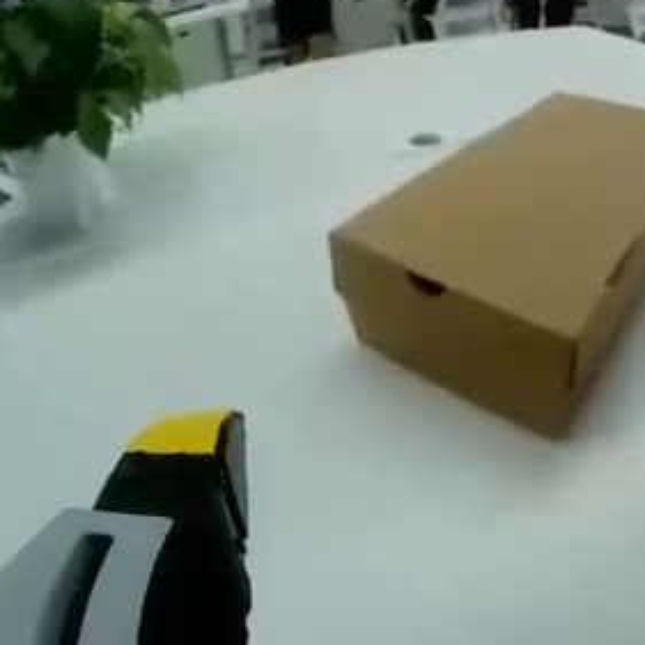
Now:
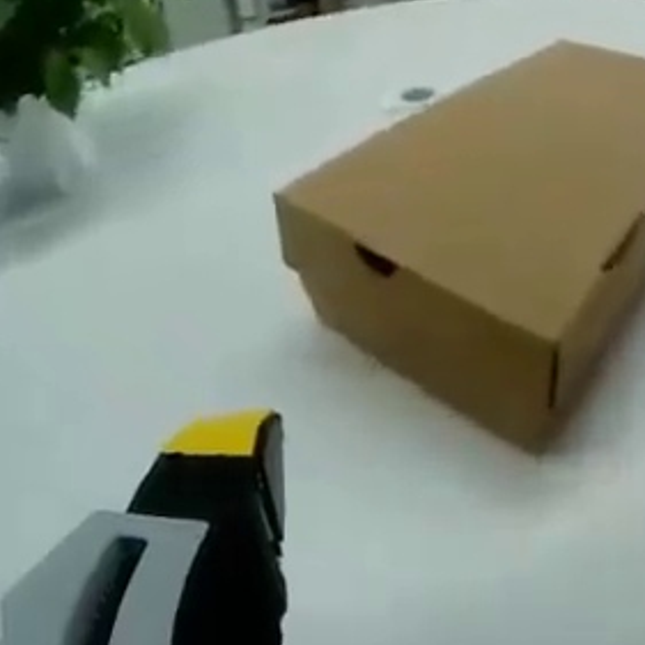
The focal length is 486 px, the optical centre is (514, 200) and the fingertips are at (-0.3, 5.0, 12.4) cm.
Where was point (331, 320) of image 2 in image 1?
[368, 337]
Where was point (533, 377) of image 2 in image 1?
[553, 373]
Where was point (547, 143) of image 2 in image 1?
[556, 187]
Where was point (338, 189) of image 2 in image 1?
[386, 228]
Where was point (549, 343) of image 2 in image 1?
[569, 340]
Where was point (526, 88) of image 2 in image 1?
[533, 138]
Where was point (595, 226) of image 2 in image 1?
[597, 250]
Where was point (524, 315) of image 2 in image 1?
[548, 318]
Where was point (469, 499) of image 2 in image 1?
[494, 484]
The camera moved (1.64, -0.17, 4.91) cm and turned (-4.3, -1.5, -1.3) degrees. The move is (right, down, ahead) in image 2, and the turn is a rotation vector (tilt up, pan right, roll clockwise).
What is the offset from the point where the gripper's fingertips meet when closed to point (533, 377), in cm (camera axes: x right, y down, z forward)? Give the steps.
Same point in image 1: (553, 373)
Lens distortion: small
Corrected for the turn = (553, 373) rotated by (4.3, 1.5, 1.3) degrees = (561, 334)
Disparity in y = 334 - 377 = -43 px
Pixels from centre = 334 - 200 = 134 px
Depth = (focal length × move down - pixels from centre × move ahead) / disparity = (486 × (-0.17) - 134 × 4.91) / (-43) = (-82.62 - 657.94) / (-43) = -740.56 / (-43) = 17.2 cm
Right of the camera ≈ 0.7 cm
Down from the camera ≈ 6.6 cm
From the fingertips = (right, down, depth) - fingertips = (0.7, 6.6, 17.2) - (-0.3, 5.0, 12.4) = (1.0, 1.6, 4.8) cm
Would closing now pinch that exact spot? no
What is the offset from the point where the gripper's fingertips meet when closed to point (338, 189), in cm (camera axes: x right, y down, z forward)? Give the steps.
Same point in image 1: (386, 228)
Lens distortion: small
Corrected for the turn = (386, 228) rotated by (4.3, 1.5, 1.3) degrees = (399, 189)
Disparity in x = 399 - 338 = 61 px
Pixels from centre = 399 - 514 = -115 px
Depth = (focal length × move right - pixels from centre × move ahead) / disparity = (486 × 1.64 - (-115) × 4.91) / 61 = (797.04 - (-564.65)) / 61 = 1361.69 / 61 = 22.3 cm
Right of the camera ≈ -8.5 cm
Down from the camera ≈ -0.5 cm
From the fingertips = (right, down, depth) - fingertips = (-8.5, -0.5, 22.3) - (-0.3, 5.0, 12.4) = (-8.2, -5.5, 9.9) cm
Would closing now pinch that exact spot? no
